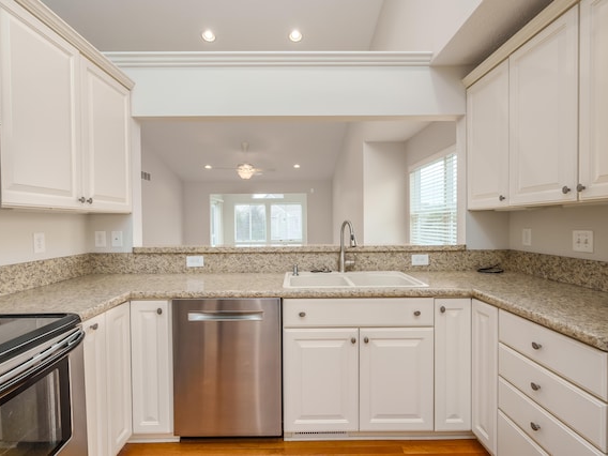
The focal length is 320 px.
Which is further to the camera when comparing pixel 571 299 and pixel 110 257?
pixel 110 257

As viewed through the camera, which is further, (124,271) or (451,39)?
(124,271)

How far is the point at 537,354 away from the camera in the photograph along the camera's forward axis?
1.24 metres

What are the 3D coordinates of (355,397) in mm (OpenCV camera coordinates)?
(276, 904, 1688)

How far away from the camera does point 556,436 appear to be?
3.77 feet

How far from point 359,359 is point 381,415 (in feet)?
1.10

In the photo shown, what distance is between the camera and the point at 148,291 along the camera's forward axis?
165 centimetres

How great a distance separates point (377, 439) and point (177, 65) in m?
2.60

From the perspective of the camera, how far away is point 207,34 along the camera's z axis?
11.5 ft

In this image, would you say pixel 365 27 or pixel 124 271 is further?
pixel 365 27

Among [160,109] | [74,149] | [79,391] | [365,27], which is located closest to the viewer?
[79,391]

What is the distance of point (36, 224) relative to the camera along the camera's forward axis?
1.73m

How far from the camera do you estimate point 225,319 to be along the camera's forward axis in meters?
1.64

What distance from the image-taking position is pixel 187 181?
320 inches

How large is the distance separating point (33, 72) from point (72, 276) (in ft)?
3.91

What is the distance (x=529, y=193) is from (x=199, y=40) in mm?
3688

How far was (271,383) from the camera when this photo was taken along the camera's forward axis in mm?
1671

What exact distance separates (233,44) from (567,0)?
11.0ft

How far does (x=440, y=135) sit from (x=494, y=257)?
149 centimetres

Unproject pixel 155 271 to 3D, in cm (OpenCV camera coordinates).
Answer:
(-103, 30, 218)

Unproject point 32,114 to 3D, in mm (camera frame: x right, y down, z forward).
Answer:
(-1155, -485, 1335)

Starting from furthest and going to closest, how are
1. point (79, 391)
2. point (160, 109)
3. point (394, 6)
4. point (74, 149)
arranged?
1. point (394, 6)
2. point (160, 109)
3. point (74, 149)
4. point (79, 391)

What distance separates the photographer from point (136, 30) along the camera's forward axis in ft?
11.4
